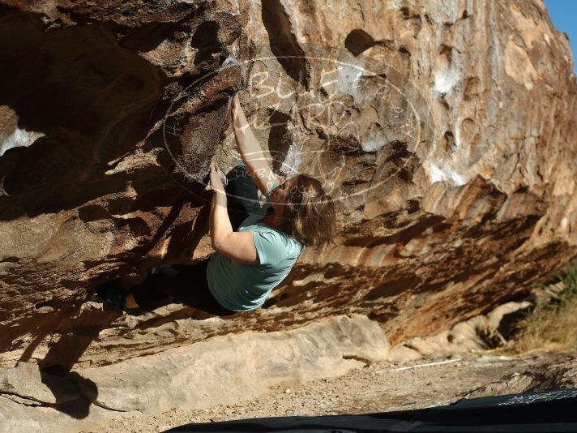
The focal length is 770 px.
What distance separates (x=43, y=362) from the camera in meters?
3.81

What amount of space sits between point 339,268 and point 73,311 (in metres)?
1.72

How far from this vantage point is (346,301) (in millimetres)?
5408

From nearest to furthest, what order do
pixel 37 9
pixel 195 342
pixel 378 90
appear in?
1. pixel 37 9
2. pixel 378 90
3. pixel 195 342

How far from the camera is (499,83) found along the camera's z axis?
4739mm

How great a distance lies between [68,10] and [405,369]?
412 centimetres

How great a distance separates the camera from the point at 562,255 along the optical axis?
754 cm

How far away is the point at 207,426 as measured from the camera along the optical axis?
3.26 metres

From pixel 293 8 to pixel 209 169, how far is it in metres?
0.79

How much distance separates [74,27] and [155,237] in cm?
122

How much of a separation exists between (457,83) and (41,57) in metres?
2.49

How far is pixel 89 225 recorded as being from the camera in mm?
3194

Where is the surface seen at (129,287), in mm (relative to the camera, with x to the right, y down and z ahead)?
(-750, 334, 3619)

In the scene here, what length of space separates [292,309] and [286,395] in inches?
21.3

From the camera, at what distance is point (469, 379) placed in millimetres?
5462

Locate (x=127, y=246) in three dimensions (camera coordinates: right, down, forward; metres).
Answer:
(-0.71, 0.13, 3.37)

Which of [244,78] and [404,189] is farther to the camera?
[404,189]

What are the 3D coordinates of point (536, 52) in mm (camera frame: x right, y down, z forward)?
(1710, -1130, 5276)

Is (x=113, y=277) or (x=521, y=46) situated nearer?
(x=113, y=277)

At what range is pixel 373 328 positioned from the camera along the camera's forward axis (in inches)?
232

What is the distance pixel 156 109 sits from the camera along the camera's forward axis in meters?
2.81

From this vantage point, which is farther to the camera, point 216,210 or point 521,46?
point 521,46

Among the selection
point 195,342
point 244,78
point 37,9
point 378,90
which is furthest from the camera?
point 195,342
